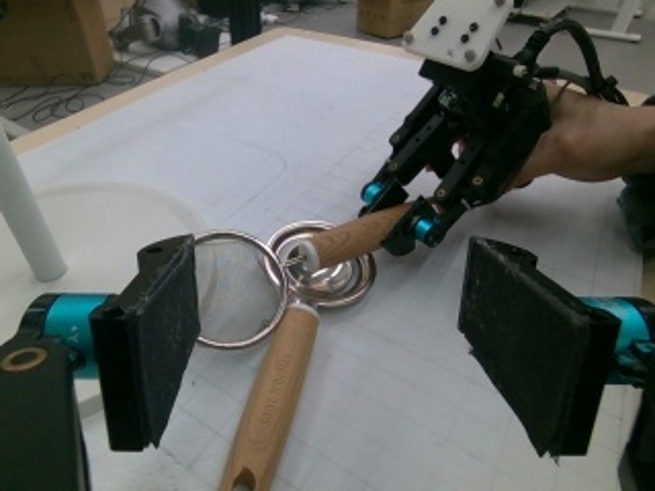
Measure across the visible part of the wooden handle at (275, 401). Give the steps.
Real size: about 2.2 cm
Edge pixels: (250, 394), (295, 408)
Apparent size = sqrt((295 - 250)^2 + (408 - 394)^2) = 47 px
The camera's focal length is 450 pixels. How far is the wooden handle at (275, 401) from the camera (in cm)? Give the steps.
Depth = focal length * real size / apparent size = 450 * 2.2 / 47 = 21.1 cm
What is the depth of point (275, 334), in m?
0.239
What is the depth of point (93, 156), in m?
0.416
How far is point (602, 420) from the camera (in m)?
0.221
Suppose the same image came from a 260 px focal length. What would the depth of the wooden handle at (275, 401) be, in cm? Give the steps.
Depth = focal length * real size / apparent size = 260 * 2.2 / 47 = 12.2 cm
